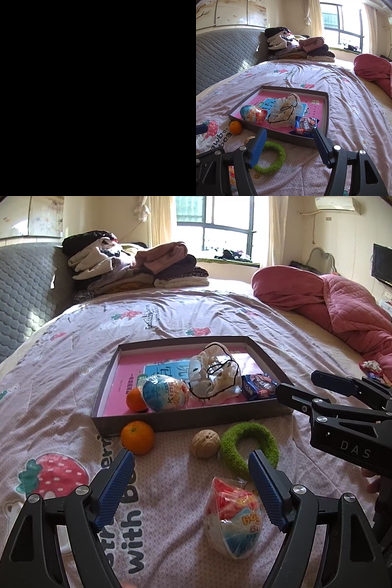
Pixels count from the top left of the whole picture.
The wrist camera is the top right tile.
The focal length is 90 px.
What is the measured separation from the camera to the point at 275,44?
1.213 meters

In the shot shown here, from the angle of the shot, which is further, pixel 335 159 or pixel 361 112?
pixel 361 112

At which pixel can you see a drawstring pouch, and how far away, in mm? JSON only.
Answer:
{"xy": [284, 114], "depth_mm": 241}

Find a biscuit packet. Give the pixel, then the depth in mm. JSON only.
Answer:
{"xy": [304, 124], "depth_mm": 213}

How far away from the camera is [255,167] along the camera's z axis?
0.410 ft

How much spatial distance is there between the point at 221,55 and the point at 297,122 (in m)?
0.951

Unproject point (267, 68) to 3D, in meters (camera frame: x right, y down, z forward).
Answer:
(-0.235, -0.265, 0.775)

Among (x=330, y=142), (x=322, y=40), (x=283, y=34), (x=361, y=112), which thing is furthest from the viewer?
(x=283, y=34)

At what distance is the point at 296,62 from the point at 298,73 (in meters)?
0.349

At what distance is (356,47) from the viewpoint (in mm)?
2276

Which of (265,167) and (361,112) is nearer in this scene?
(265,167)

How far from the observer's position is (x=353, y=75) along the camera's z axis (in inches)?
22.08

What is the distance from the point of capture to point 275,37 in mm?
1212

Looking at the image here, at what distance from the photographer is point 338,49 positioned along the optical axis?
7.464 feet

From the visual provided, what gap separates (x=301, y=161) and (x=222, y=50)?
104.9 cm

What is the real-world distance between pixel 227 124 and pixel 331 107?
1.223 feet

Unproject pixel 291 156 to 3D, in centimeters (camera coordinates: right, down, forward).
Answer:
(-0.5, 12.4, 16.8)

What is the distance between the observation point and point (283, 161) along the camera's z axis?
0.483 feet

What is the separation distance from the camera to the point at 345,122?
25.0 centimetres
